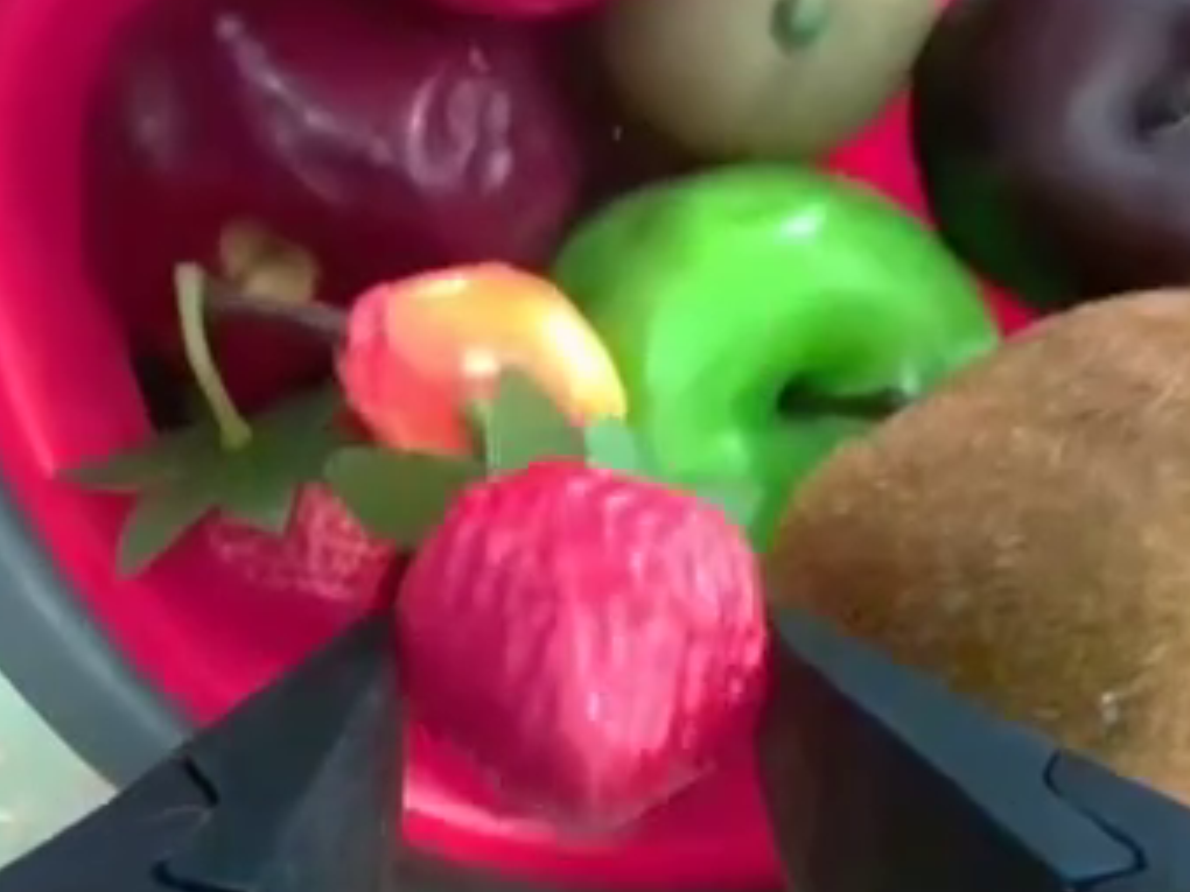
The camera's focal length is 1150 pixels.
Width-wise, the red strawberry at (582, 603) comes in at three centimetres.
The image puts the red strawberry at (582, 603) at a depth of nine centimetres.
